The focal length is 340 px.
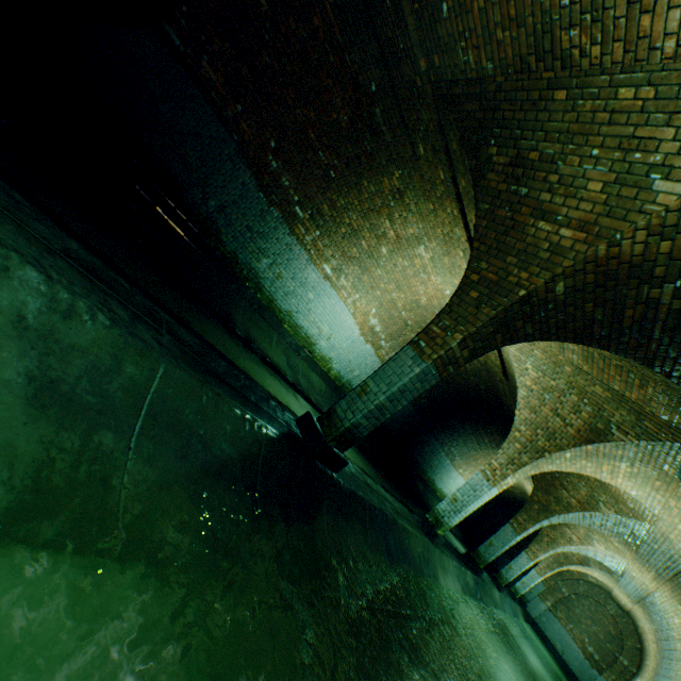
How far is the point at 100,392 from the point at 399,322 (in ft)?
29.8

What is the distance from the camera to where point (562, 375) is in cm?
687

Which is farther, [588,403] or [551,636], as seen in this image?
[551,636]

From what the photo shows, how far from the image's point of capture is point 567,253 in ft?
11.8

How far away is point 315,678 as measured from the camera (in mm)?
2402

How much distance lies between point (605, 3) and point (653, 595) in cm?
1736

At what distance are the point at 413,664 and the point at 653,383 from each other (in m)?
4.98

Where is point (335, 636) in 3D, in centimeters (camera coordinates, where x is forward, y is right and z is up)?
(295, -4, -256)

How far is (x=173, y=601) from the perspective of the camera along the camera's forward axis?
1.87 m

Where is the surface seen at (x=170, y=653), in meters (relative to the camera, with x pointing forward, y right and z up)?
(1.67, -0.83, -1.54)

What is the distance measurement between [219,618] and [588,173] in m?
4.78

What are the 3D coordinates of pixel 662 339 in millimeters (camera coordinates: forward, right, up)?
(3984, 3766, 6)

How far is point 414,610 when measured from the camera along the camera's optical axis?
4723mm

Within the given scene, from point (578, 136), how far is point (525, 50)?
3.35 ft

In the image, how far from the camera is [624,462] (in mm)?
6699

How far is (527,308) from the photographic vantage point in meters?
4.06

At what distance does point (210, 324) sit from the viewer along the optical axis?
19.8 ft

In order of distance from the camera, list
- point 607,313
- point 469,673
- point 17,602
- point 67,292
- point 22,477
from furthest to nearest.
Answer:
point 469,673 > point 607,313 > point 67,292 > point 22,477 > point 17,602

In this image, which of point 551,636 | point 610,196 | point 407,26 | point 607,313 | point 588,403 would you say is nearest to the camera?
point 610,196

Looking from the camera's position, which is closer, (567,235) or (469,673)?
(567,235)

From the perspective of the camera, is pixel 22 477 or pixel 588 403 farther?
pixel 588 403

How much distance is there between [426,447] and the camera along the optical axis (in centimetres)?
1569

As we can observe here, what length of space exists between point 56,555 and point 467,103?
5711 millimetres
